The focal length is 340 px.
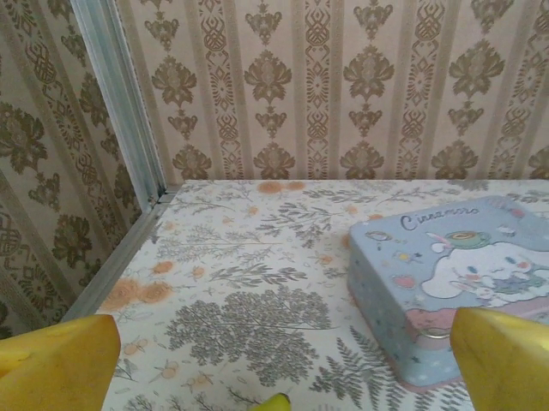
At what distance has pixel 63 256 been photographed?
409 mm

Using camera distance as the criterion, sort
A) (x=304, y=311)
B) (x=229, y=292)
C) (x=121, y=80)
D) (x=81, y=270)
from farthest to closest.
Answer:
(x=121, y=80) → (x=81, y=270) → (x=229, y=292) → (x=304, y=311)

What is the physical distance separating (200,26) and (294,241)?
1.049ft

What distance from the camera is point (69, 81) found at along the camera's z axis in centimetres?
41.4

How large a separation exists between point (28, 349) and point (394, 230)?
0.926 ft

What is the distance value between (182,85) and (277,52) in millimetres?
152

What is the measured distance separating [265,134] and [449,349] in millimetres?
394

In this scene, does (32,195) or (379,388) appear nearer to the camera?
(379,388)

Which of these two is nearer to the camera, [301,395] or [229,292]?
[301,395]

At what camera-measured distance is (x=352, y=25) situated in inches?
17.09

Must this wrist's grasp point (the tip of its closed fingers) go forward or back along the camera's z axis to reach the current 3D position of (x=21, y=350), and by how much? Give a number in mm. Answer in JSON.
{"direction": "back", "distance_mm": 22}

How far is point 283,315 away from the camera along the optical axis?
0.325 meters

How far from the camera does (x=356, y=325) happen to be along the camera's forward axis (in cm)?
31.0

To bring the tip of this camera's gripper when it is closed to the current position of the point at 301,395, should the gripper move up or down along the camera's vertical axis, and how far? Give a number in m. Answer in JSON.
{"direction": "down", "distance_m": 0.114}

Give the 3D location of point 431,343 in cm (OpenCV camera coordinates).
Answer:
(10.2, 9.1, 21.8)

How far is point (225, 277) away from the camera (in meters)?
0.374

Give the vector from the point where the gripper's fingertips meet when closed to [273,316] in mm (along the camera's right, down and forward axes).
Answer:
(-6, 73, 232)

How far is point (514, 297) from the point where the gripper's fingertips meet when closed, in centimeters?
22.0

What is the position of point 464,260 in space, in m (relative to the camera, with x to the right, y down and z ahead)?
(0.151, 0.044, 0.268)

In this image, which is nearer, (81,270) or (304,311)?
(304,311)

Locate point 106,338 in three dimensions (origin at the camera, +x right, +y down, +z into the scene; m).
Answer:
(-0.046, 0.036, 0.089)

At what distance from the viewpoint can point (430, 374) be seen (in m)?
0.243

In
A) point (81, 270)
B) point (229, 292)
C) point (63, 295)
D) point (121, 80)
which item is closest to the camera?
point (229, 292)

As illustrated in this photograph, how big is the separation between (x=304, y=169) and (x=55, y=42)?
14.73 inches

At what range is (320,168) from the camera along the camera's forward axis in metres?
0.552

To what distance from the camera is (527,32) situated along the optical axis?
1.371 feet

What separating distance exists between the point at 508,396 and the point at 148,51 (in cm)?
54.0
